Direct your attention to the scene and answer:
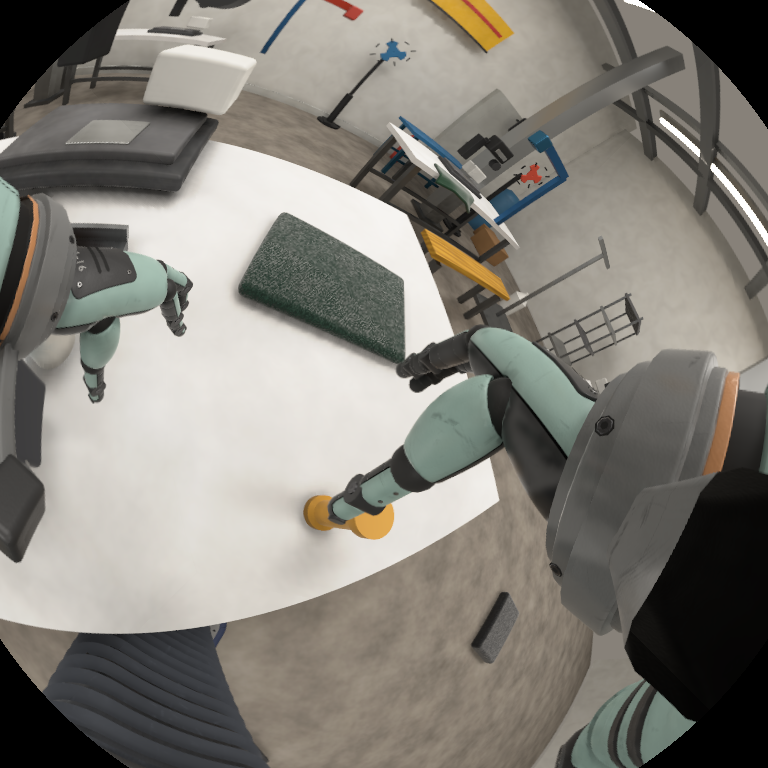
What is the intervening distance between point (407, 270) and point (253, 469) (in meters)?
0.642

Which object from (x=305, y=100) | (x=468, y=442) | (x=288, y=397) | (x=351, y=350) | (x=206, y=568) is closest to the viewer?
(x=468, y=442)

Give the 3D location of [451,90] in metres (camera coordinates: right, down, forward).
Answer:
(1.097, -4.768, 2.589)

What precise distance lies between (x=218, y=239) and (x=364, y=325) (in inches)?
12.55

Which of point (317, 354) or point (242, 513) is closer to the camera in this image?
point (242, 513)

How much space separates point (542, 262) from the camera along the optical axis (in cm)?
484.8

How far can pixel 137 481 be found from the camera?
21.5cm

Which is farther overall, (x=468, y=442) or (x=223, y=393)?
(x=223, y=393)

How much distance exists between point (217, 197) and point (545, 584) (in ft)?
12.410

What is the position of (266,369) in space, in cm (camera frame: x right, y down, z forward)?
(-17.0, -2.1, 37.8)

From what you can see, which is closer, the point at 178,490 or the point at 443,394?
the point at 443,394

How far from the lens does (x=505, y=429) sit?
67 mm

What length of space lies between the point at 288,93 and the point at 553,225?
18.410ft

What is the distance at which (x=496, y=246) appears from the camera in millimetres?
2798

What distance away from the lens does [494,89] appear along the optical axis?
249.1 cm

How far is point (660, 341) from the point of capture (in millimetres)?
3097

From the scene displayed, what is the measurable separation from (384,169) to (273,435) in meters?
4.057

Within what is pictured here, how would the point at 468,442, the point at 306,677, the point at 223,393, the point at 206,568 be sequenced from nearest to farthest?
1. the point at 468,442
2. the point at 206,568
3. the point at 223,393
4. the point at 306,677

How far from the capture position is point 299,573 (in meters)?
0.296

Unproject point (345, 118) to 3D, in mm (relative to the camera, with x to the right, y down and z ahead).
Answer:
(-618, -4263, 2980)

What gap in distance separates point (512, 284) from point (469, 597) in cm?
529.7

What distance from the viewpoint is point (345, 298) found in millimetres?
491

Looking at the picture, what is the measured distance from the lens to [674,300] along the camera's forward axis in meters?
2.794
